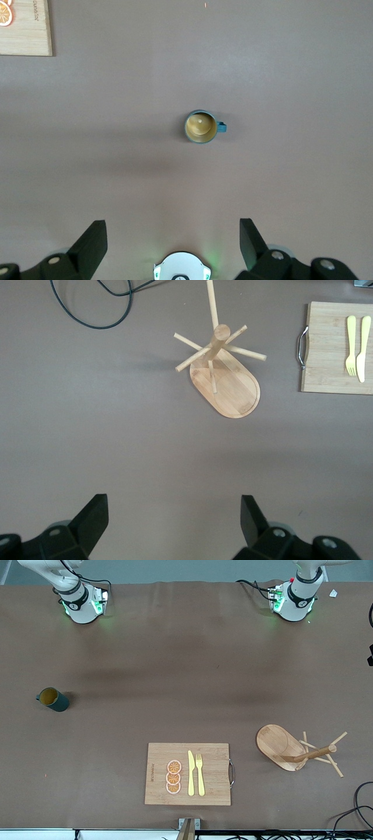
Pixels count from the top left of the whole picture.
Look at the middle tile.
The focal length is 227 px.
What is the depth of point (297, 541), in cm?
10.5
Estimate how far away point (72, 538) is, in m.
0.100
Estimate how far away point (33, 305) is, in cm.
60.5
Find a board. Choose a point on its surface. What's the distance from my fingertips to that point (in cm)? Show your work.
Where the fingertips would meet: pixel (174, 508), depth: about 16.4 cm
Board: pixel (334, 349), depth: about 61.2 cm
Ahead = object depth - fingertip depth = 61.2 - 16.4 = 44.8 cm
Right of the fingertips: about 41.1 cm
Down from the fingertips: about -26.1 cm
Distance = sqrt(ahead^2 + right^2 + down^2) = sqrt(44.8^2 + 41.1^2 + (-26.1)^2) = 66.2 cm
